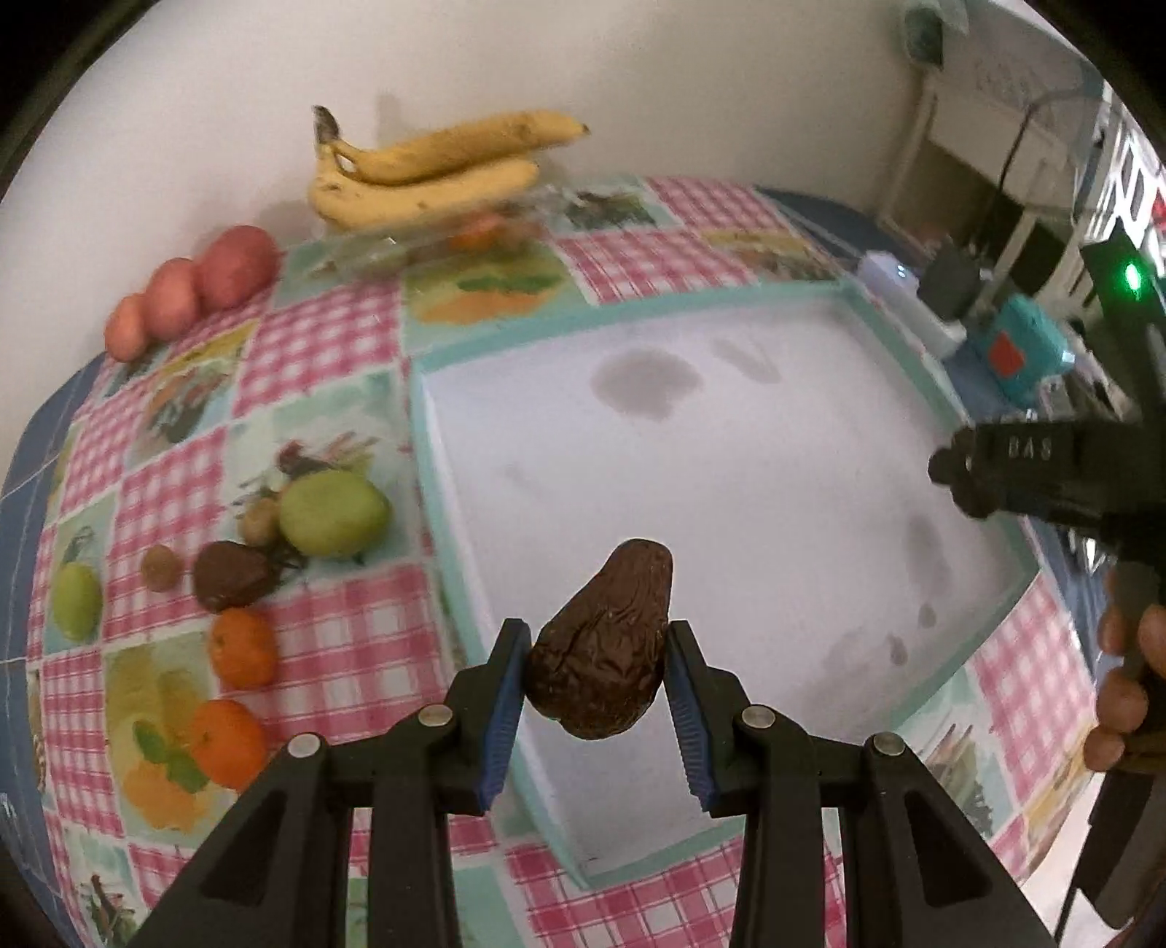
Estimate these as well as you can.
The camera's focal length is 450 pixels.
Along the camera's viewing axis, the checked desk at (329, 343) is 9.0 inches out.
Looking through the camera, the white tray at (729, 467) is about 7.8 inches away.
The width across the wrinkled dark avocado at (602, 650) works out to 1.2 inches.
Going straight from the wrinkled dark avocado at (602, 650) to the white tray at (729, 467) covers 5.2 inches.
